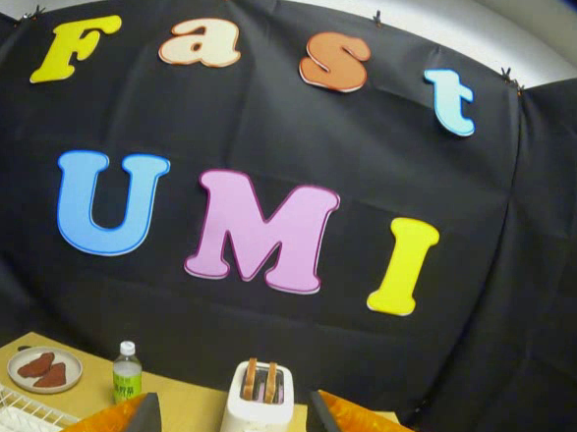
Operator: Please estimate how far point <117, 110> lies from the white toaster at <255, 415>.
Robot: approx. 88.2 cm
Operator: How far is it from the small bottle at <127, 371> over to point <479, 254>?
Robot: approx. 101.2 cm
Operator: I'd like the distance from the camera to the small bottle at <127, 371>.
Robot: approx. 46.6 cm
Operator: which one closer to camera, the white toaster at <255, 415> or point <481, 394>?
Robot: the white toaster at <255, 415>
